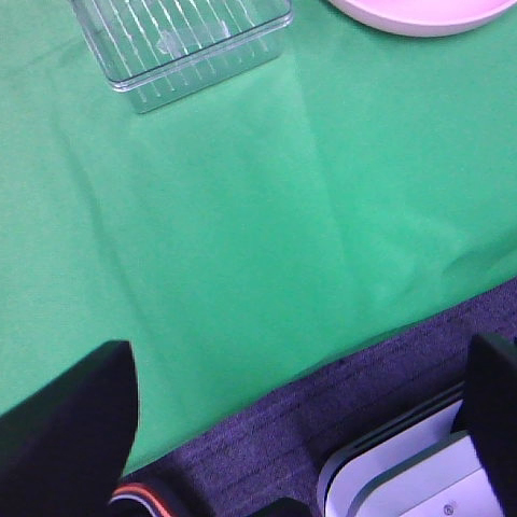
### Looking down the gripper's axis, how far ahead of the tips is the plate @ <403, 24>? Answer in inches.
Approx. 12.6 in.

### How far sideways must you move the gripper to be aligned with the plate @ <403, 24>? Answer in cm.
8.1 cm to the right.

